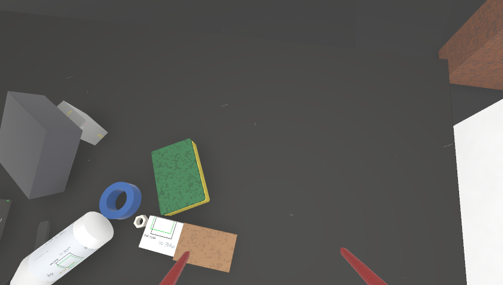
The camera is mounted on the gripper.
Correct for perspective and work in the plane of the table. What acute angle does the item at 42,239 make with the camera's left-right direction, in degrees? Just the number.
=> 78
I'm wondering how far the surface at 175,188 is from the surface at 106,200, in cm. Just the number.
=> 11
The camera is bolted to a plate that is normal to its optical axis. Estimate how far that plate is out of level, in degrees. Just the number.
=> 23
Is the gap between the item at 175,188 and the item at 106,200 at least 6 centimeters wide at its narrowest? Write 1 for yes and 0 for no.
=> 0
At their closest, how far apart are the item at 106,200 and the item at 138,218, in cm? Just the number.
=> 1
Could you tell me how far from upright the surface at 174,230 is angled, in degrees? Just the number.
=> 90
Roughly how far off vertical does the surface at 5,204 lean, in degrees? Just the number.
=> 0
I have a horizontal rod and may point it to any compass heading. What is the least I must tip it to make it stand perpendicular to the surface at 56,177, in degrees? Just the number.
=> 0
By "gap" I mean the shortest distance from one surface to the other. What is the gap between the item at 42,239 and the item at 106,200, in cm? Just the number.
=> 9
